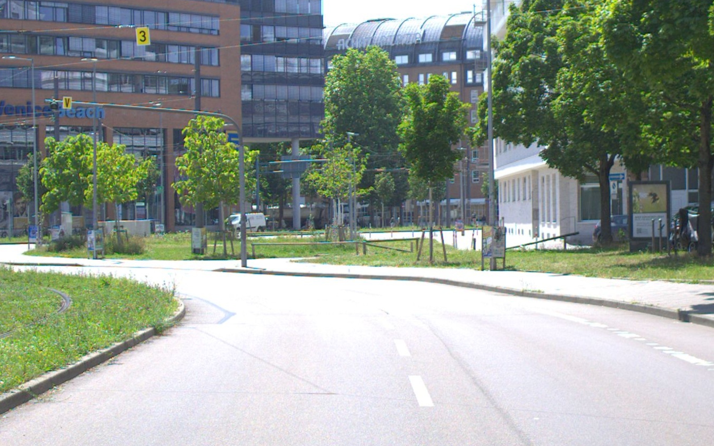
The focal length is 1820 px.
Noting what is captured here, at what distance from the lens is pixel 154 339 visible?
22.8 metres

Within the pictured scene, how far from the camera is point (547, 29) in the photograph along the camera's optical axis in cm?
6925

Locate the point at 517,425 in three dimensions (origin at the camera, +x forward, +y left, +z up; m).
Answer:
(14.33, -1.27, -1.58)

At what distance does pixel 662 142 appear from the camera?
179 ft

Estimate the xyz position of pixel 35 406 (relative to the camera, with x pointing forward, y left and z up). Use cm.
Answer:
(1482, 262, -148)

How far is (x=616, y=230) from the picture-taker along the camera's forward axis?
2832 inches

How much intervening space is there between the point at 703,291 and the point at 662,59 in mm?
6219

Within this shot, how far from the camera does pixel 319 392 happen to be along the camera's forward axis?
16.9m

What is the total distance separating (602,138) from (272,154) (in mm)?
19782

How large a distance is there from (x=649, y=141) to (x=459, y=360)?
33.6 meters

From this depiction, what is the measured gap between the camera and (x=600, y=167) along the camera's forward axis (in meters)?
72.5

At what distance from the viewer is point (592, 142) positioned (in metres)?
61.5

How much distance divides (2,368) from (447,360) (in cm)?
582

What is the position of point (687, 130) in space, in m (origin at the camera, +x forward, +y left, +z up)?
(53.72, -9.73, 2.70)

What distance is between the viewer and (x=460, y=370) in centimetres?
1971

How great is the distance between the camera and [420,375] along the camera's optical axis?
1897cm
